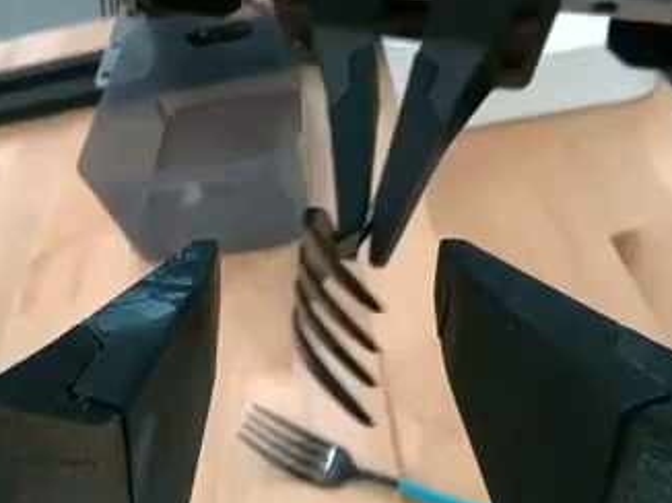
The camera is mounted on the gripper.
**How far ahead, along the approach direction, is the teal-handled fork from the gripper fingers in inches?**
6.5 inches

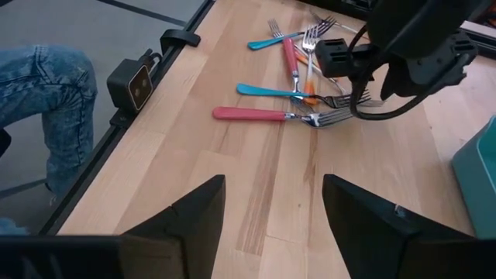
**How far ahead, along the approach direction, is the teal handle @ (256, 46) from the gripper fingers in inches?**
14.6 inches

